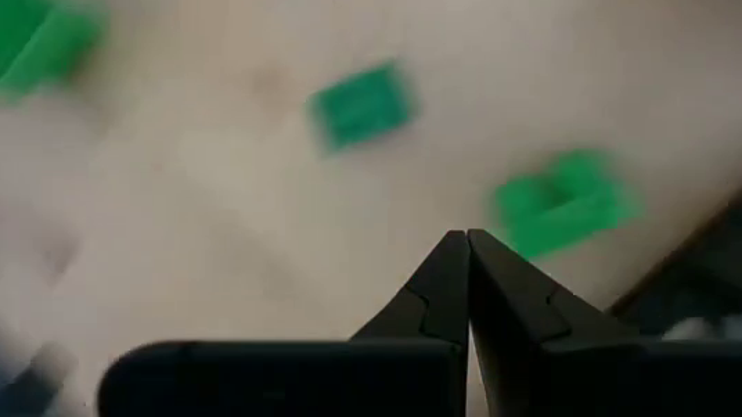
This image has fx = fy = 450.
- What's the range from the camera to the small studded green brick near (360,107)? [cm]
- The small studded green brick near (360,107) lies at roughly 23.8 cm from the camera.
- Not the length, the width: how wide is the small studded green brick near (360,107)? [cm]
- The width across the small studded green brick near (360,107) works out to 3.5 cm.
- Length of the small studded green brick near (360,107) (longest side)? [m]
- The longest visible dimension of the small studded green brick near (360,107) is 0.051 m.
